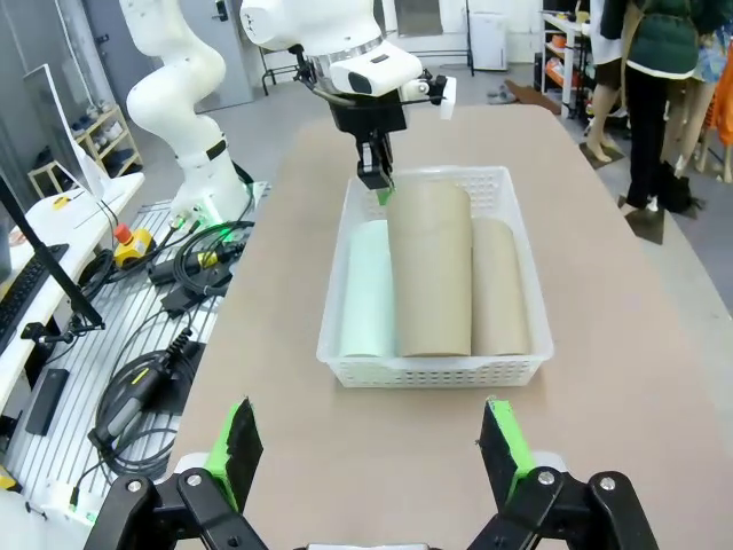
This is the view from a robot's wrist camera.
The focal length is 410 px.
**Question:** Depth reading at the surface at [210, 262]?
**Answer:** 80.8 cm.

**Question:** Depth reading at the surface at [172, 170]?
**Answer:** 277.2 cm.

**Question:** Depth reading at the surface at [272, 356]?
**Answer:** 46.7 cm.

**Question:** Depth reading at the surface at [695, 331]?
**Answer:** 125.9 cm.

**Question:** Depth reading at the surface at [497, 292]?
**Answer:** 37.6 cm.

**Question:** Depth reading at the surface at [694, 445]?
**Answer:** 30.6 cm.

